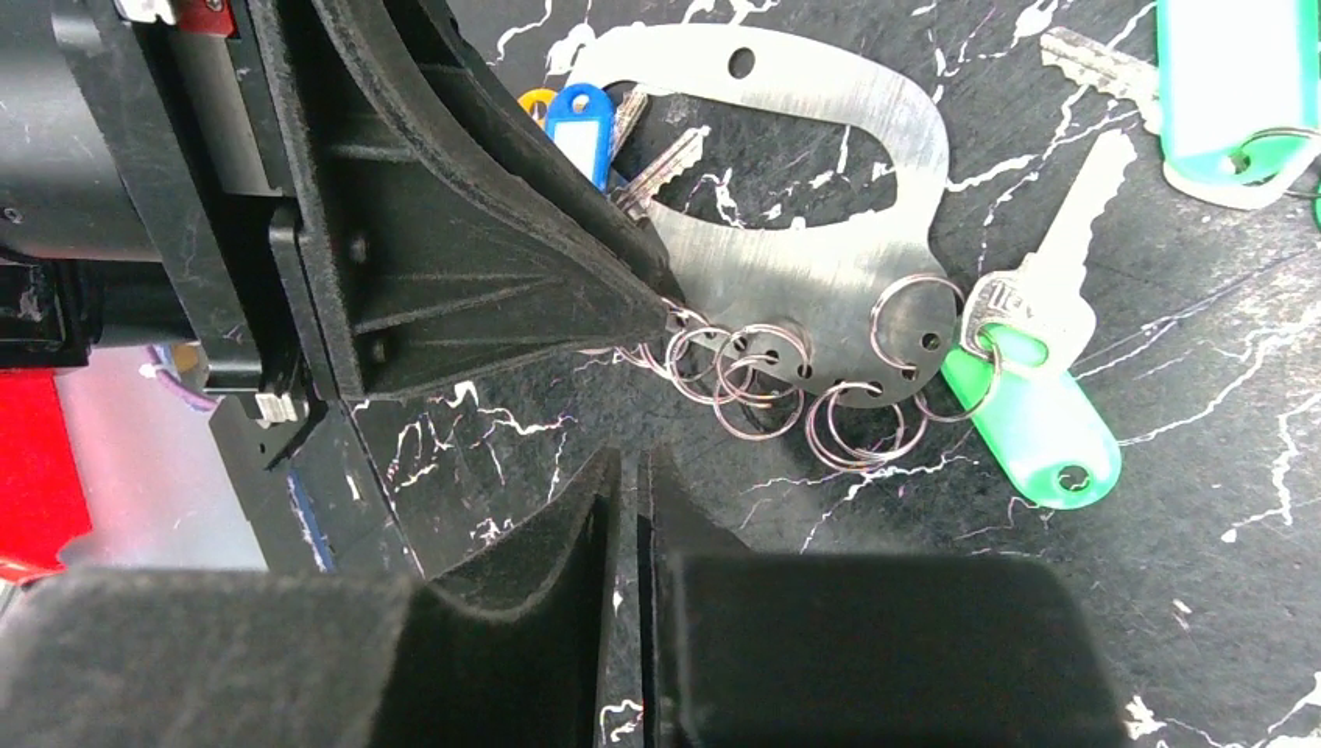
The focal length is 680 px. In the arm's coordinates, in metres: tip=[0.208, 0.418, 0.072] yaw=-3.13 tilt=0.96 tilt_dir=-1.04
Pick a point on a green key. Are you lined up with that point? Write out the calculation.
Green key: at (1042, 429)
Spot straight below the gripper: (740, 428)
Gap right in the picture ≈ 0.076 m
Gap up in the picture ≈ 0.007 m
Picture right, in the arm's axes = (cos(yaw), sin(yaw)) = (cos(-3.13), sin(-3.13)) = (-1.000, -0.012)
Picture up, in the arm's axes = (-sin(yaw), cos(yaw)) = (0.012, -1.000)
Move = gap right × picture right + gap up × picture up = 0.076 × (-1.000, -0.012) + 0.007 × (0.012, -1.000) = (-0.076, -0.008) m
Goal = tip + move = (0.208, 0.418) + (-0.076, -0.008) = (0.132, 0.410) m
Length of the move = √((-0.076)² + (-0.008)²) = 0.076 m
Lined up (within 0.02 m)? 0.076 ≥ 0.02, so no
